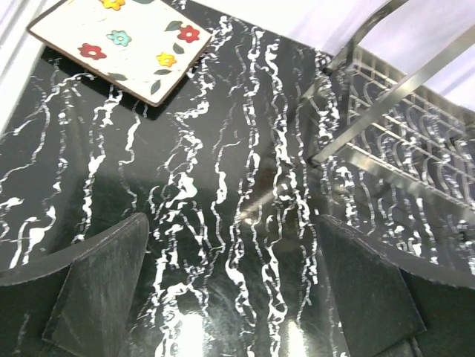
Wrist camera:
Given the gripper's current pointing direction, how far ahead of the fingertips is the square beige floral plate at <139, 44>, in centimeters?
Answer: 39.7 cm
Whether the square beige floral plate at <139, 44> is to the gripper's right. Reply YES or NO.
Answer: NO
